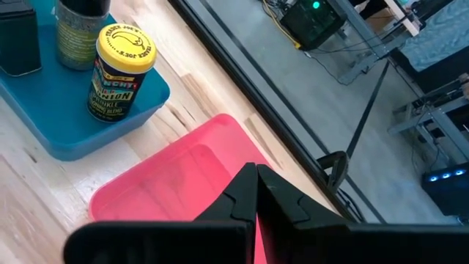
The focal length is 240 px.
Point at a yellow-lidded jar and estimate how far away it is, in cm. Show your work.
Position in the image: (126, 56)
Opposite edges: (94, 69), (144, 77)
Size in pixels = √((144 - 94)² + (77 - 69)²) = 51 px
True size ≈ 4.7 cm
Depth = focal length × true size / size in pixels = 240 × 4.7 / 51 = 22.1 cm
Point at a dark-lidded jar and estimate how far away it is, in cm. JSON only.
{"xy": [82, 14], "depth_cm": 22.6}
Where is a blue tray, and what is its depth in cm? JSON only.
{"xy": [45, 94], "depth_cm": 25.7}
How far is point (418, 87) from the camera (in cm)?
439.4
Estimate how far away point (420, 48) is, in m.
4.03
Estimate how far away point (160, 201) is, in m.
0.28
